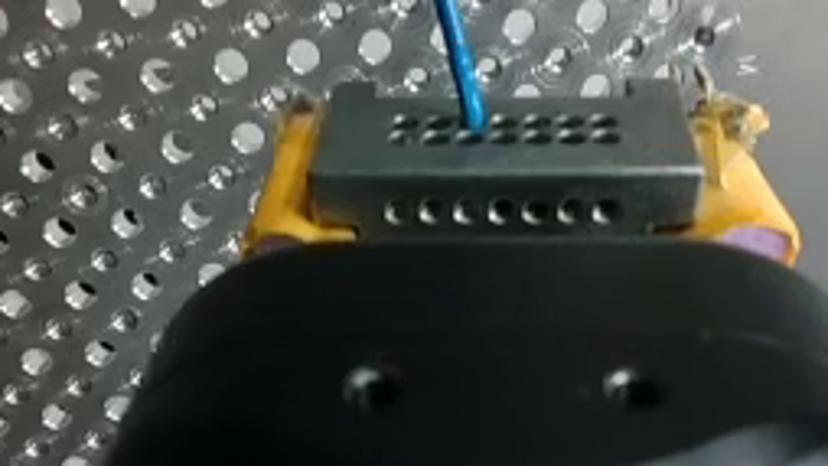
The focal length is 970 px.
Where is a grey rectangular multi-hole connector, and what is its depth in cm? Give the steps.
Location: (578, 164)
Endpoints: (314, 161), (698, 157)
Apparent size = √((698 - 314)² + (161 - 157)²) = 384 px
Real size ≈ 4.8 cm
Depth = focal length × real size / apparent size = 970 × 4.8 / 384 = 12.1 cm
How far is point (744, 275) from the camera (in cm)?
8.4
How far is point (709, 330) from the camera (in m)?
0.077
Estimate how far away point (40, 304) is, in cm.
29.9
